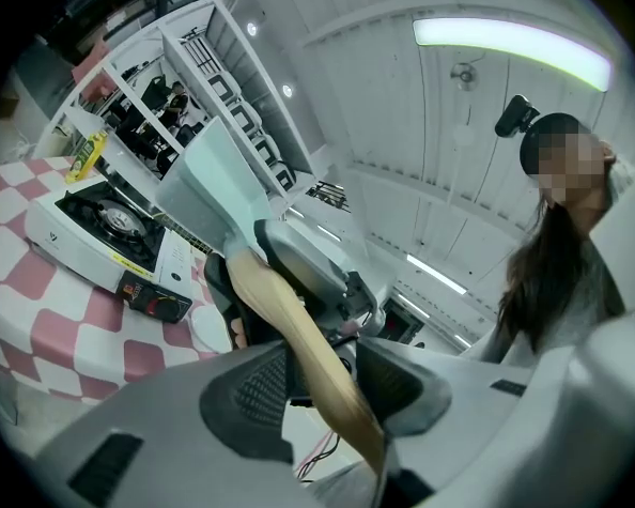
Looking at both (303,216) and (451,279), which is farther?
(303,216)

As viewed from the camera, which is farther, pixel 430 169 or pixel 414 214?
pixel 414 214

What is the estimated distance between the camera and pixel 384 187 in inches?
94.74

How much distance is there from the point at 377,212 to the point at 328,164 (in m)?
1.43

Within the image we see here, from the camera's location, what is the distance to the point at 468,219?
5.067 feet

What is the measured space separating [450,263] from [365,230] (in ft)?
6.59

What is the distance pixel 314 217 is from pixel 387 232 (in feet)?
8.65

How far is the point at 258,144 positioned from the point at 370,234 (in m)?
3.23

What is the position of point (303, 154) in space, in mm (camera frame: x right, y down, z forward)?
(-150, -985, 1473)

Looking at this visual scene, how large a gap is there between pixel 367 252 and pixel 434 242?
7.657 ft

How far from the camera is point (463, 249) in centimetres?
190.4

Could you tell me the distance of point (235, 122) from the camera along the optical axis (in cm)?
97.3

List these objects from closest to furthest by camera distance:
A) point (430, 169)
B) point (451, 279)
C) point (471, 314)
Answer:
point (430, 169) → point (451, 279) → point (471, 314)

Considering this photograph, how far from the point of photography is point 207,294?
0.45 metres

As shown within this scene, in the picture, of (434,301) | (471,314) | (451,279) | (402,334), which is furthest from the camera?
(402,334)

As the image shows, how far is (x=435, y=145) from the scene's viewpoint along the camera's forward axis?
1286mm

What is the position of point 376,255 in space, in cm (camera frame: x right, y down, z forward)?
(169.0, 2.2, 442.9)

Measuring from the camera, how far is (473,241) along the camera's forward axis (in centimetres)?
166.8

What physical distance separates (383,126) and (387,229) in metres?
2.05

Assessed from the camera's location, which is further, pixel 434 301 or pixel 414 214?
pixel 434 301

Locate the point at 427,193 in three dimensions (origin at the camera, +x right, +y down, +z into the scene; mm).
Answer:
(1318, -761, 1670)

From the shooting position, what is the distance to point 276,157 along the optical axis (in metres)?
1.46

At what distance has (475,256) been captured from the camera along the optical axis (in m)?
1.77
